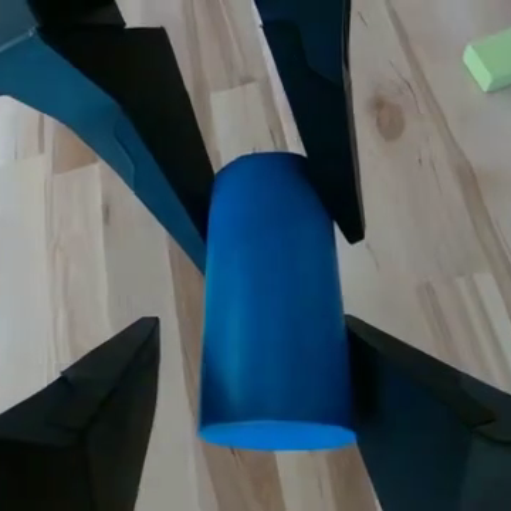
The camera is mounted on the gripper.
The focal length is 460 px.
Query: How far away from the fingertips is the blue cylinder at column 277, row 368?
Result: Something like 3.1 centimeters.
